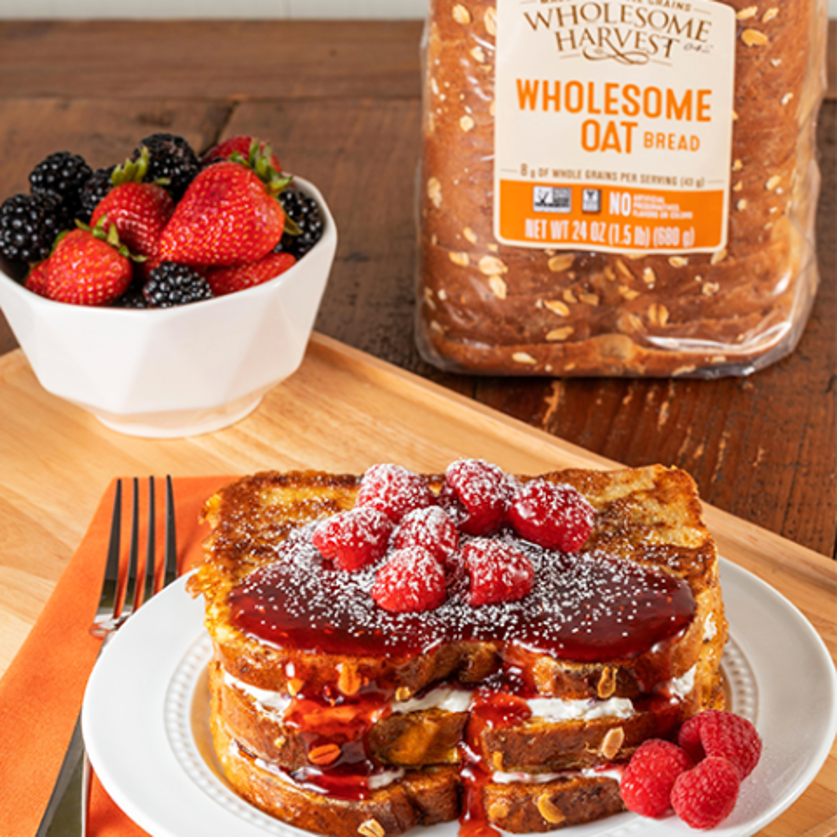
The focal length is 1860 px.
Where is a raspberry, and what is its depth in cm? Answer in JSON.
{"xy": [551, 515], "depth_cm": 48.3}
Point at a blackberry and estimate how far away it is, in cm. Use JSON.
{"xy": [175, 286], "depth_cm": 58.6}
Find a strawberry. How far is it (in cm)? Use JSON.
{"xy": [225, 217], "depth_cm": 59.0}
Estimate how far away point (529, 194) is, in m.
0.621
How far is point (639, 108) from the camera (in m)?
0.607
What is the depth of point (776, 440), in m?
0.638
